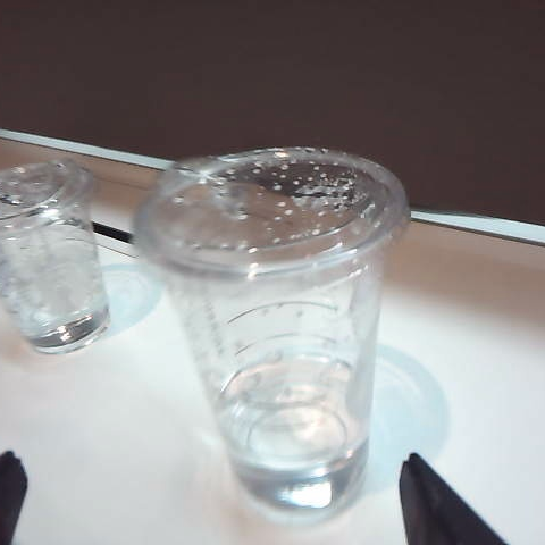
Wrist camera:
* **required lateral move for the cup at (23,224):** Left
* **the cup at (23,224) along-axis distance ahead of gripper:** 0.20 m
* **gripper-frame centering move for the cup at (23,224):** Left by 0.13 m, down by 0.05 m
